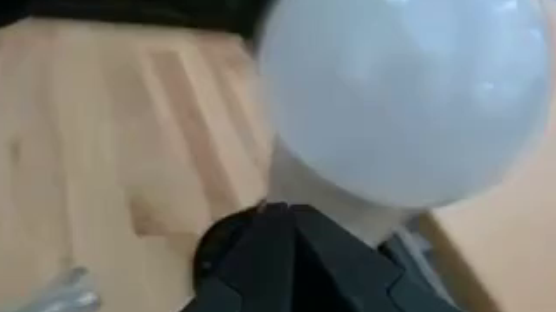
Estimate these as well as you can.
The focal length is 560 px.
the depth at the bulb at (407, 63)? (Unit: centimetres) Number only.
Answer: 10.2
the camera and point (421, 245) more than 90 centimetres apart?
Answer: No
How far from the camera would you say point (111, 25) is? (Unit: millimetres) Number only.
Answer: 627
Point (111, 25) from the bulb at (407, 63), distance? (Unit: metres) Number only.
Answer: 0.581
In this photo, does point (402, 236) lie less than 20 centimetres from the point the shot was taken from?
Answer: No
